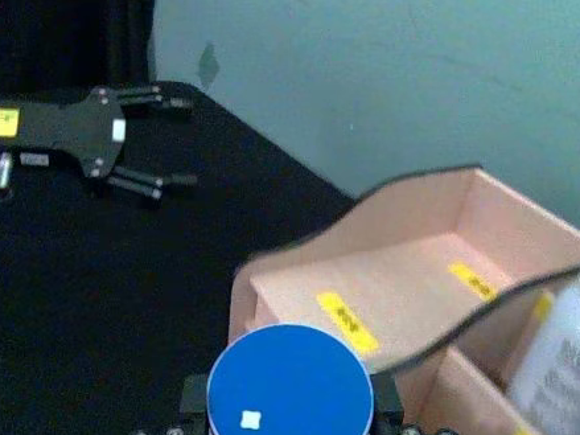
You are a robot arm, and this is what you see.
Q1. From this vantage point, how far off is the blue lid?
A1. Its depth is about 14.3 centimetres.

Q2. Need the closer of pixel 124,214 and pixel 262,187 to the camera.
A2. Should be pixel 124,214.

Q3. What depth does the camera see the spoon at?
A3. I can't tell, because I don't see any spoon.

